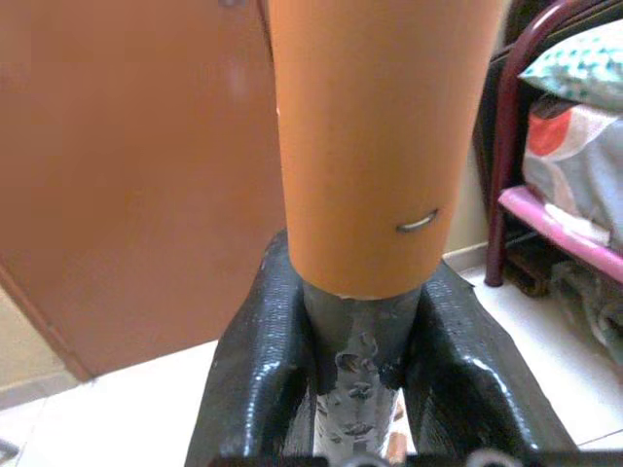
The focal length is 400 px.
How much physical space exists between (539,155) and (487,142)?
0.483 feet

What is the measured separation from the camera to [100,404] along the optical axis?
1082 millimetres

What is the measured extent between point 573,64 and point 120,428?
1315mm

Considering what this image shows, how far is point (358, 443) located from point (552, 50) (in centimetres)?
96.7

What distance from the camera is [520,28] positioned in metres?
0.922

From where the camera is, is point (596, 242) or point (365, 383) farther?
point (596, 242)

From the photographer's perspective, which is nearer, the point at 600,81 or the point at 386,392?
the point at 386,392

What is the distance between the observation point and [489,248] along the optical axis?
1.126 metres

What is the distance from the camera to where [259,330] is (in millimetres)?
62

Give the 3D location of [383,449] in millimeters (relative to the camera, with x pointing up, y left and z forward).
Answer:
(-53, -16, 96)

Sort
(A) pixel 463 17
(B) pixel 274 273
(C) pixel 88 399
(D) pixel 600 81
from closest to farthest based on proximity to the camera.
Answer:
(A) pixel 463 17 → (B) pixel 274 273 → (D) pixel 600 81 → (C) pixel 88 399

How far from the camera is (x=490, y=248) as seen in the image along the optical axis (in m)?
1.123

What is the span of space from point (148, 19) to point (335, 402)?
95.0 centimetres

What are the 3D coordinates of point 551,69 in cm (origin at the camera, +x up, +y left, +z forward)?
(33.3, -48.0, 80.5)

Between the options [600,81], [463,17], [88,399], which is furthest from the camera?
[88,399]

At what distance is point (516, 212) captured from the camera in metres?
0.940

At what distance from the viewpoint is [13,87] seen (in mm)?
822

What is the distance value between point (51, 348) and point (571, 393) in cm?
131.2

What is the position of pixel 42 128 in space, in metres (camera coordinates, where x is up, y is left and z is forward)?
(0.225, 0.593, 0.856)

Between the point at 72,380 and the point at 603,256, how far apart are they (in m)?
1.367

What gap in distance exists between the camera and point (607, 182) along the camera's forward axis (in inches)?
28.67

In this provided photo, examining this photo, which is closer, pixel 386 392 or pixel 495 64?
pixel 386 392

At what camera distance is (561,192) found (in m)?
0.843
